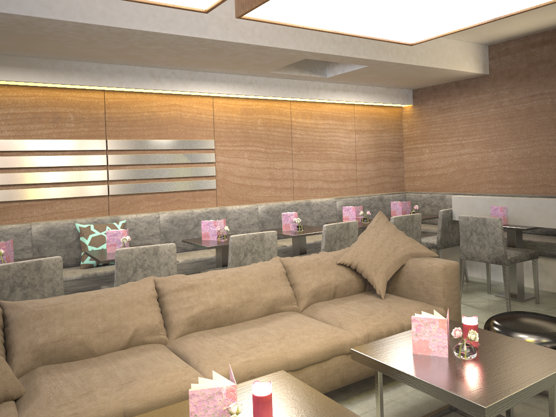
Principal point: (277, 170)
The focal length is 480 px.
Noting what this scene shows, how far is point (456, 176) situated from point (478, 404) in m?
4.47

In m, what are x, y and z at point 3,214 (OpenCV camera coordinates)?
(-2.22, 0.35, 3.88)

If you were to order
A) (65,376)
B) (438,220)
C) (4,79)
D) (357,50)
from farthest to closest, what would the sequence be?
(438,220) > (357,50) > (4,79) > (65,376)

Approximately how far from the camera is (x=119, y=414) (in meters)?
1.76

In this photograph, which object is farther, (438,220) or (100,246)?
(438,220)

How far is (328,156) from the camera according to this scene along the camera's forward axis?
5.74 metres

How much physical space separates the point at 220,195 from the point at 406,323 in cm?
274

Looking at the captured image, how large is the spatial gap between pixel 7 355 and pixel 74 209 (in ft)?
7.46

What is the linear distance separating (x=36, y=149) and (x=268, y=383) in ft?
10.7

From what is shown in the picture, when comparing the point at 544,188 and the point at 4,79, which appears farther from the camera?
the point at 544,188

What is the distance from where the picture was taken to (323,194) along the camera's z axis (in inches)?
224

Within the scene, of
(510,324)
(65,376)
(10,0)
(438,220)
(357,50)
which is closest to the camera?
(65,376)

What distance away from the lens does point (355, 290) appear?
3.02m

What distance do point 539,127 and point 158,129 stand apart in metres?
3.84

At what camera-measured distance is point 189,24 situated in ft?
11.2

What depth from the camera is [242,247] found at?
339 cm

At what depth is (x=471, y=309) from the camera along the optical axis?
395 centimetres

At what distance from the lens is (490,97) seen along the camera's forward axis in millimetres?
5361

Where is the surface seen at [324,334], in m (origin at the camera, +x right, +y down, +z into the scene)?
(0.23, 0.81, 2.36)

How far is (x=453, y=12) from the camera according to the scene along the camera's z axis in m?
2.21

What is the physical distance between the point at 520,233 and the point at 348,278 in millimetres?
2126

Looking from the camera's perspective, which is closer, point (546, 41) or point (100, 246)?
point (100, 246)

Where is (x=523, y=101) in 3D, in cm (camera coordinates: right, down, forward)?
(258, -73, 505)
